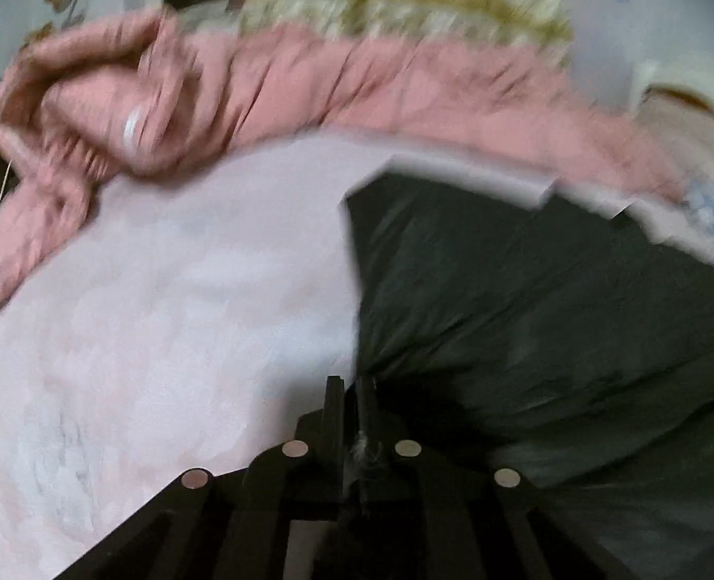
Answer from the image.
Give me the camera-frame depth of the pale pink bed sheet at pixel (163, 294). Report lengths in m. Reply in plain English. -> The estimated depth of the pale pink bed sheet at pixel (163, 294) from the camera is 0.191 meters.
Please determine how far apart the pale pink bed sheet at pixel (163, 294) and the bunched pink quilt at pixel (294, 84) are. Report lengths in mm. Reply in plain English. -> The actual distance between the pale pink bed sheet at pixel (163, 294) and the bunched pink quilt at pixel (294, 84) is close to 374 millimeters.
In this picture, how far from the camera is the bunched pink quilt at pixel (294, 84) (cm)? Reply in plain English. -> From the viewpoint of this photo, the bunched pink quilt at pixel (294, 84) is 40.0 centimeters away.
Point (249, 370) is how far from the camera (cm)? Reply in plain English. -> From where the picture was taken, point (249, 370) is about 15.3 centimeters away.
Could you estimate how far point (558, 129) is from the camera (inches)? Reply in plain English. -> From the lens, point (558, 129) is about 15.9 inches away.
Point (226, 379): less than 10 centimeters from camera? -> Nope.
